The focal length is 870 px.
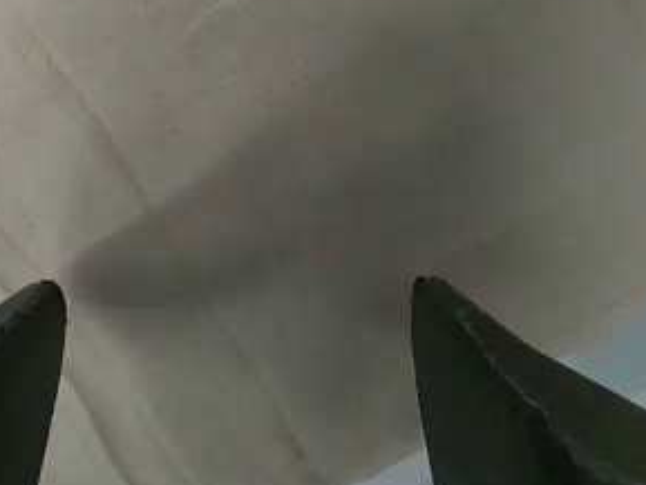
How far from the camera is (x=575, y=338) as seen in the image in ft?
0.656

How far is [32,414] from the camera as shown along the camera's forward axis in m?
0.130

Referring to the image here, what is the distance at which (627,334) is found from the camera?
202 mm

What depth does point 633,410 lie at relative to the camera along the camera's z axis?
0.314ft

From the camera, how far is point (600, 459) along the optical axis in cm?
8.1

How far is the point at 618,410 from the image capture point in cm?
9.5

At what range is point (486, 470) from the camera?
10.6 cm

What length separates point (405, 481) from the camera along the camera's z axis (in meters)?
0.236
